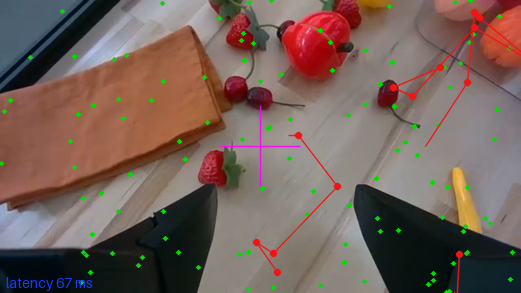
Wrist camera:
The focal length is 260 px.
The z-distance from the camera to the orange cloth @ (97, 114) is 26 centimetres.
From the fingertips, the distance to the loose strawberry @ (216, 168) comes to 12 centimetres.
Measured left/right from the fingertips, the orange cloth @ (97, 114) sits 18 centimetres left.
